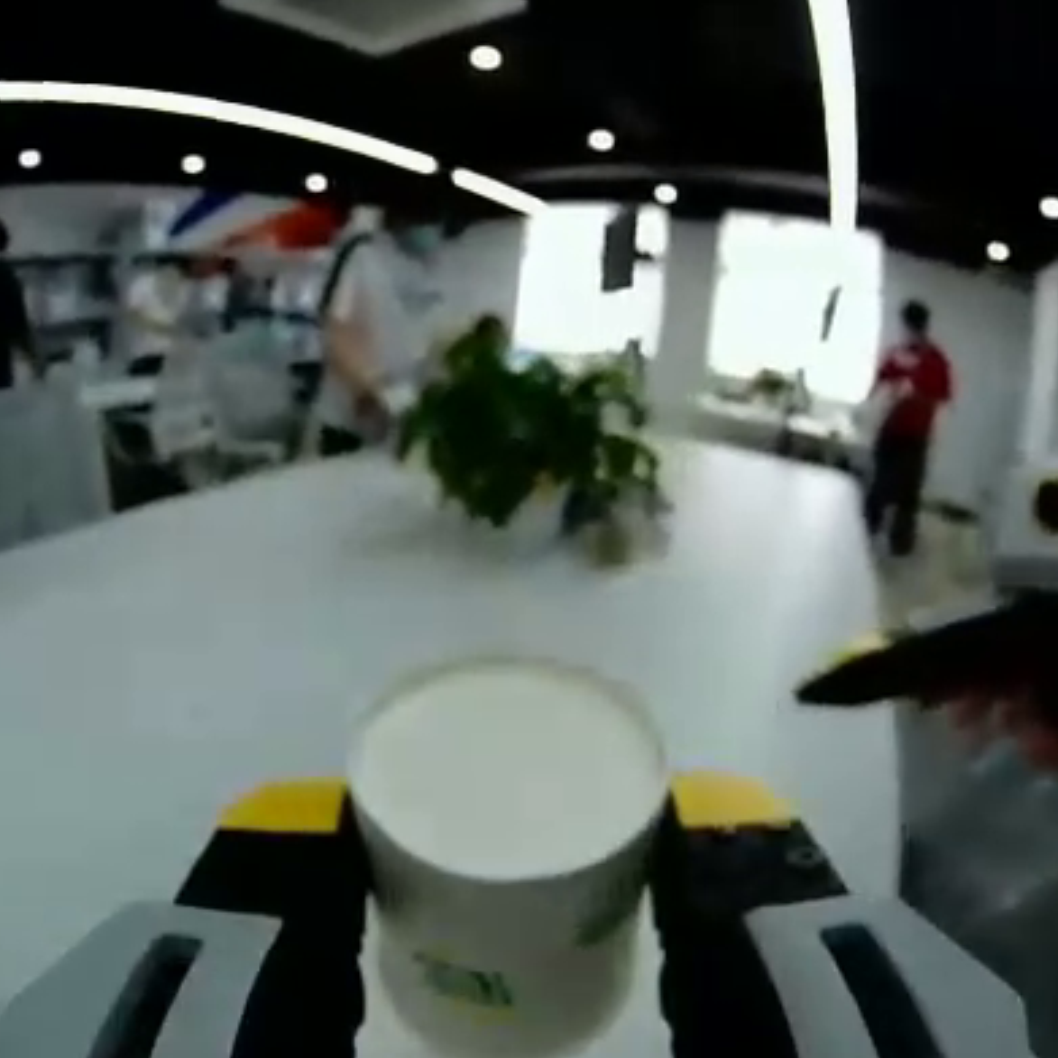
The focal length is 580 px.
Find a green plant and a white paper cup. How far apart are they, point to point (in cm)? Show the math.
Green plant: at (501, 434), depth ≈ 76.2 cm
White paper cup: at (507, 780), depth ≈ 8.7 cm
Gap across the image ≈ 17.2 cm
Depth gap = 76.2 − 8.7 = 67.5 cm
Distance = √(gap across the image² + depth gap²) = √(17.2² + 67.5²) = 69.7 cm
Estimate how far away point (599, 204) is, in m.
4.900
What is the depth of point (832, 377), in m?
4.247
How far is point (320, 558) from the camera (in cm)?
79.4
